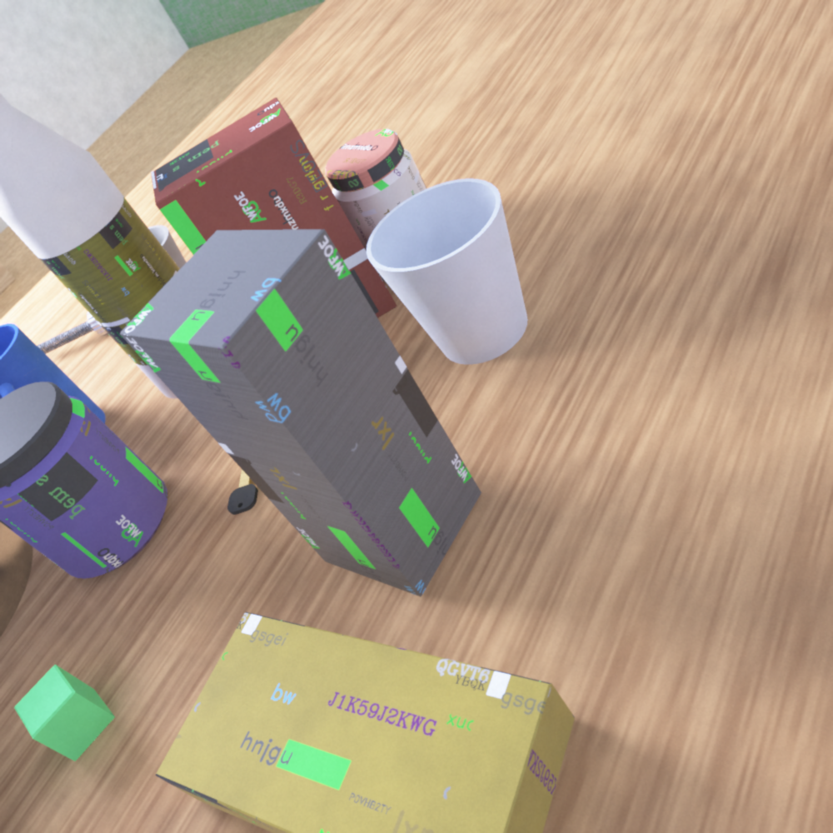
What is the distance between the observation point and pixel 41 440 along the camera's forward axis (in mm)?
472

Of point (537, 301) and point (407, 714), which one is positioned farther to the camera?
point (537, 301)

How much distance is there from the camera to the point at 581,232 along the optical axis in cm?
57.4

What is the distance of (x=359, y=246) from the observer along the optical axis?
0.570m

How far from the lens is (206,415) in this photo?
366mm

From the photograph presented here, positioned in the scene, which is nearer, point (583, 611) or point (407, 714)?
point (407, 714)

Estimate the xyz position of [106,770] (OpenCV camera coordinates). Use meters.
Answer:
(-0.168, 0.192, 0.427)

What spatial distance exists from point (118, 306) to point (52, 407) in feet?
0.414

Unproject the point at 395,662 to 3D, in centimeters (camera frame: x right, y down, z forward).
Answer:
(-1.0, 11.1, 35.3)

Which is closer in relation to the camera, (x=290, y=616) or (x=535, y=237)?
(x=290, y=616)

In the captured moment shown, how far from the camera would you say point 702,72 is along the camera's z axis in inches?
25.76

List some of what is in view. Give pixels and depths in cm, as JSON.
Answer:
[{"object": "key", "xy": [242, 496], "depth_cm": 52.9}, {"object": "box", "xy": [367, 738], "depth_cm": 33.4}]

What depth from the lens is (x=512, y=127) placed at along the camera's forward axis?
28.66 inches

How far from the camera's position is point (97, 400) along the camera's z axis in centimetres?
70.9

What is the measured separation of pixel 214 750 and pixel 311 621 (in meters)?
0.091

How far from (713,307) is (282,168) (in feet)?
0.945

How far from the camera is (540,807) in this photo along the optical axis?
31.2cm

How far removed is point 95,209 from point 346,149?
0.190 metres
